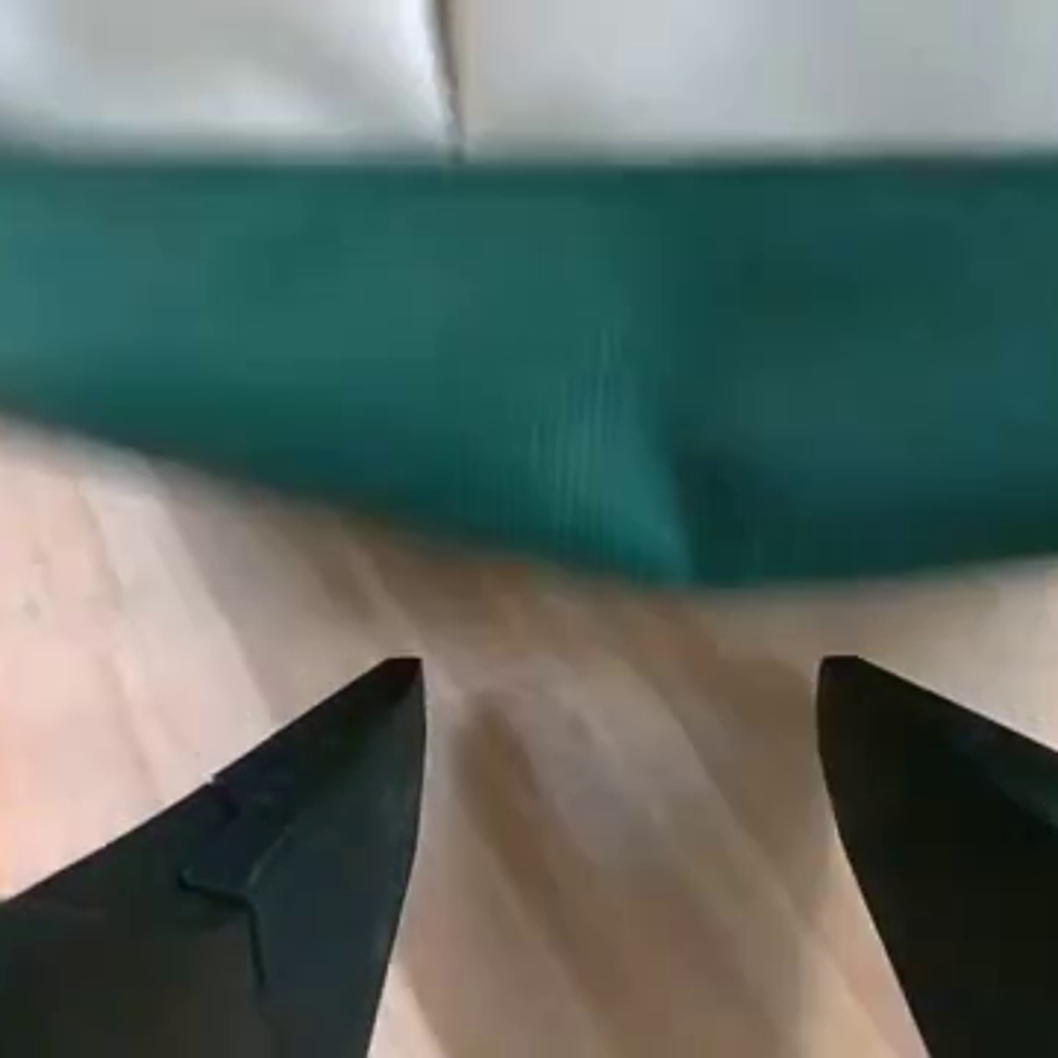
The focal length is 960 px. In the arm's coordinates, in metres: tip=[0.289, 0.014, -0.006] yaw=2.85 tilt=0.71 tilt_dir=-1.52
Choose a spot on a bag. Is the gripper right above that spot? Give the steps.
Bag: at (559, 351)
Spot straight below the gripper: (653, 699)
Offset right in the image ≈ -0.008 m
Offset up in the image ≈ 0.041 m
Image right, in the arm's axes = (cos(yaw), sin(yaw)) = (cos(2.85), sin(2.85)) = (-0.958, 0.287)
Image up, in the arm's axes = (-sin(yaw), cos(yaw)) = (-0.287, -0.958)
Move = offset right · image right + offset up · image up = -0.008 · (-0.958, 0.287) + 0.041 · (-0.287, -0.958) = (-0.004, -0.042) m
Target = tip + move = (0.289, 0.014) + (-0.004, -0.042) = (0.285, -0.028) m
Length of the move = √((-0.004)² + (-0.042)²) = 0.042 m
Lined up (within 0.02 m)? 0.042 ≥ 0.02, so no
